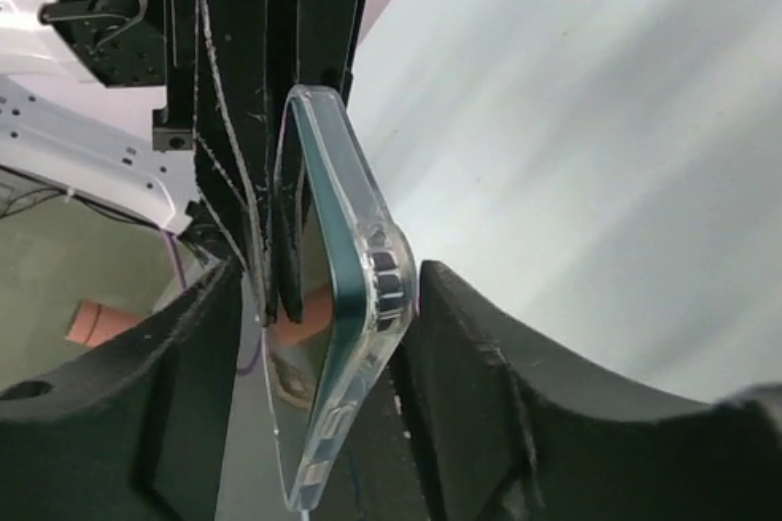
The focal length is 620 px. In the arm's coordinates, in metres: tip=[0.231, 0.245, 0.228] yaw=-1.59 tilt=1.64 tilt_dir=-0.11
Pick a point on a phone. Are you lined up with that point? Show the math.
Phone: pixel (352, 269)
Spot straight below the gripper: (773, 479)
Error right in the image ~ 0.015 m (measured parallel to the ground, though from here the point appears left of the landing spot)
Error up in the image ~ -0.014 m (measured parallel to the ground, though from here the point appears above the landing spot)
Image right, in the arm's axes = (cos(yaw), sin(yaw)) = (cos(-1.59), sin(-1.59)) = (-0.019, -1.000)
Image up, in the arm's axes = (-sin(yaw), cos(yaw)) = (1.000, -0.019)
Move = error right * image right + error up * image up = 0.015 * (-0.019, -1.000) + (-0.014) * (1.000, -0.019) = (-0.014, -0.015) m
Goal = tip + move = (0.231, 0.245) + (-0.014, -0.015) = (0.217, 0.230) m
Distance to move = sqrt((-0.014)**2 + (-0.015)**2) = 0.021 m
Lined up (within 0.02 m)? 0.021 >= 0.02, so no
